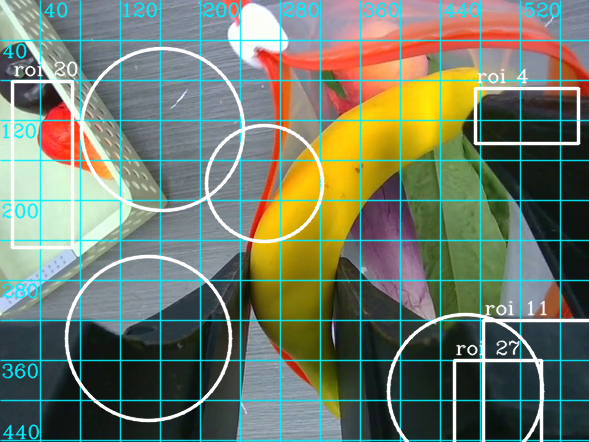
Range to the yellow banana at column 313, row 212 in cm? 12.0
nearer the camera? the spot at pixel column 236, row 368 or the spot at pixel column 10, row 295 spot at pixel column 236, row 368
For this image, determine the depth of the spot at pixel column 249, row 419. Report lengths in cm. 34.7
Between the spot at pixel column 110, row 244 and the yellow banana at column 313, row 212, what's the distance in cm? 28.8
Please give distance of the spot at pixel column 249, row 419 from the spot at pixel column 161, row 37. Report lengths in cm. 38.3
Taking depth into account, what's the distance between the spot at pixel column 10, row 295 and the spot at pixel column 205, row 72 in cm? 25.4
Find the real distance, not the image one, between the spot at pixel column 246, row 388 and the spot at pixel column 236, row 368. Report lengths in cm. 26.4
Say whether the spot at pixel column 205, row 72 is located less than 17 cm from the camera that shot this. No.
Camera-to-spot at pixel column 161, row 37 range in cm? 35.1
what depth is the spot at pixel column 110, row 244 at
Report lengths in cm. 34.3
